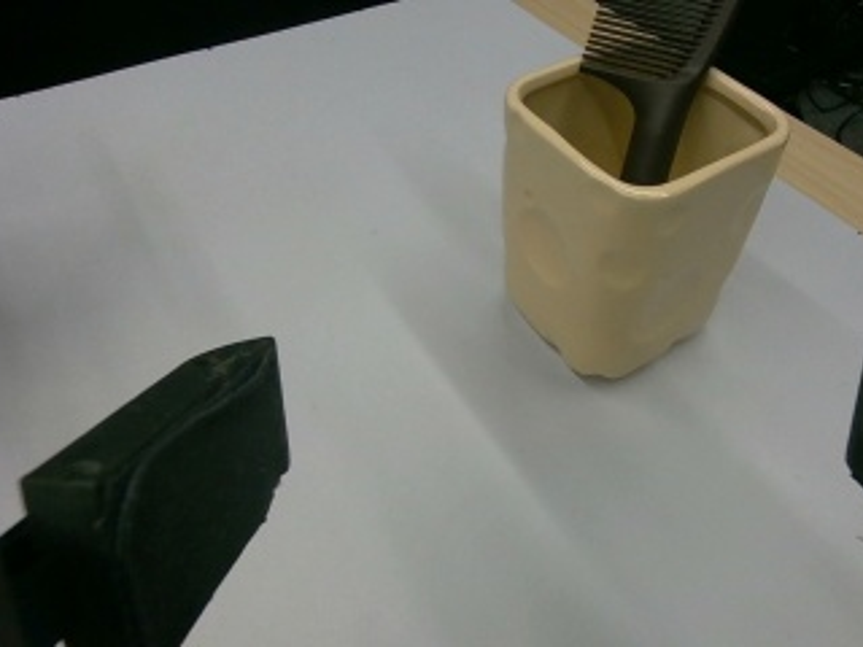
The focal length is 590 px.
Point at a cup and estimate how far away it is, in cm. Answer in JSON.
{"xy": [624, 249], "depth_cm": 19.3}
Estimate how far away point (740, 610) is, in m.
0.205
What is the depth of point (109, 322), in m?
0.280
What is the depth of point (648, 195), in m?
0.176
